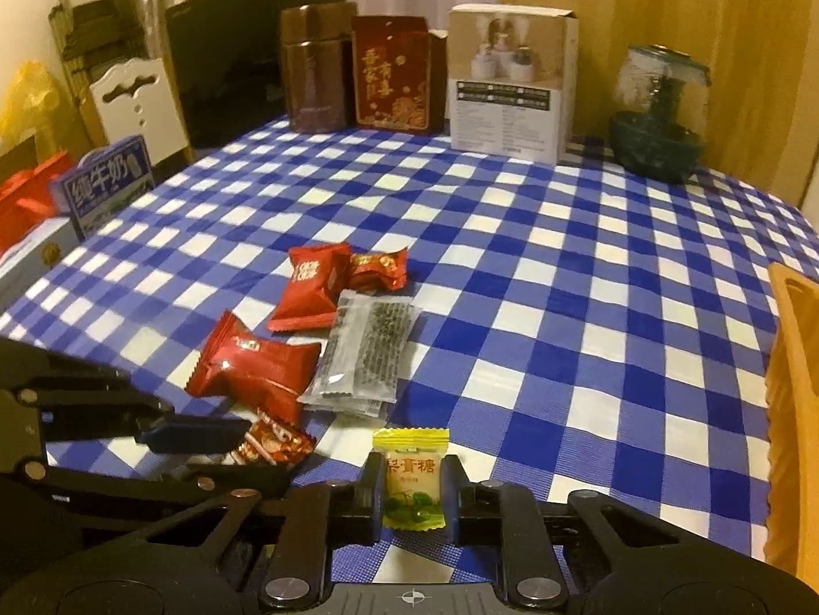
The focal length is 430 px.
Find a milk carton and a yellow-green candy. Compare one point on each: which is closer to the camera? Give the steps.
Milk carton: pixel (107, 183), depth ≈ 67.9 cm
Yellow-green candy: pixel (412, 479), depth ≈ 13.6 cm
Comparison: 13.6 < 67.9
Answer: yellow-green candy
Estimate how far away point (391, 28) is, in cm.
41.7
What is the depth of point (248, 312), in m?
0.272
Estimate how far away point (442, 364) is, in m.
0.234
